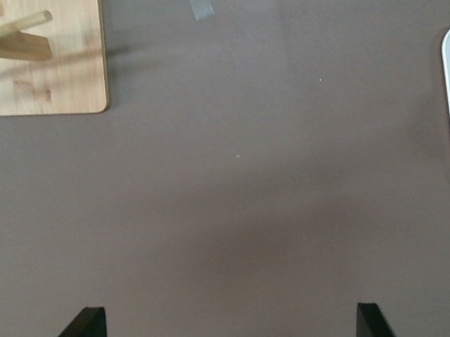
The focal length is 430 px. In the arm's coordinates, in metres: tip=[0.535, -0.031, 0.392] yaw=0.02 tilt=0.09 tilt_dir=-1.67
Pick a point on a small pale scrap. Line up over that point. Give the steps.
Small pale scrap: at (199, 1)
Spot straight below the gripper: (256, 147)
Error right in the image: about -0.066 m
Error up in the image: about 0.183 m
Image right, in the arm's axes = (cos(yaw), sin(yaw)) = (cos(0.02), sin(0.02)) = (1.000, 0.020)
Image up, in the arm's axes = (-sin(yaw), cos(yaw)) = (-0.020, 1.000)
Move = error right * image right + error up * image up = -0.066 * (1.000, 0.020) + 0.183 * (-0.020, 1.000) = (-0.070, 0.182) m
Goal = tip + move = (0.535, -0.031) + (-0.070, 0.182) = (0.465, 0.151) m
Length of the move = sqrt((-0.070)^2 + 0.182^2) = 0.195 m
Lined up to begin with (within 0.02 m)? 0.195 >= 0.02, so no
